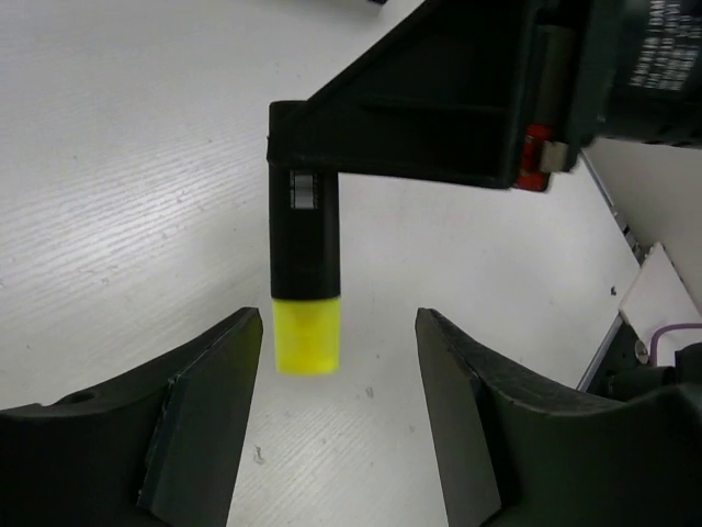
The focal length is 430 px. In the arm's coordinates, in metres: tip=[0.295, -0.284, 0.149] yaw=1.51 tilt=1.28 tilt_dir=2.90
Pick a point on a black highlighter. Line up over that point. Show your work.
Black highlighter: pixel (304, 235)
Going straight down, the gripper lands at: (313, 326)
Error right in the picture ≈ -0.011 m
Error up in the picture ≈ 0.031 m
Picture right, in the arm's axes = (cos(yaw), sin(yaw)) = (cos(1.51), sin(1.51)) = (0.061, 0.998)
Picture up, in the arm's axes = (-sin(yaw), cos(yaw)) = (-0.998, 0.061)
Move = error right * picture right + error up * picture up = -0.011 * (0.061, 0.998) + 0.031 * (-0.998, 0.061) = (-0.032, -0.009) m
New position = tip + move = (0.295, -0.284) + (-0.032, -0.009) = (0.263, -0.293) m
Distance to move = sqrt((-0.032)^2 + (-0.009)^2) = 0.033 m
Lined up before moving (within 0.02 m)? 0.033 >= 0.02, so no
